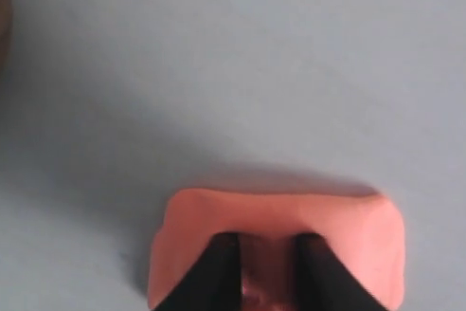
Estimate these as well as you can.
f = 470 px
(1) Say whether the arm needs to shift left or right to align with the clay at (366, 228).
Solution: right
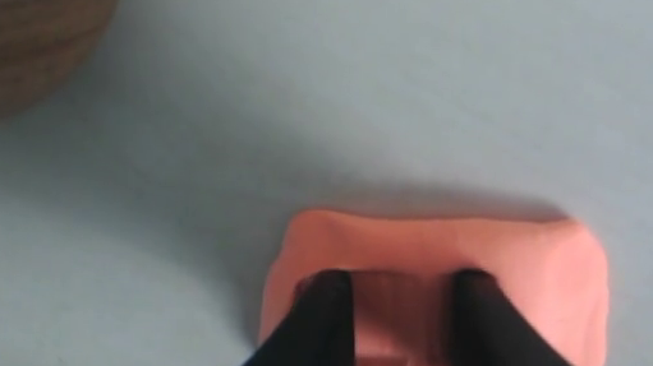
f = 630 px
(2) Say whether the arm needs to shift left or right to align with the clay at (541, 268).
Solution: right
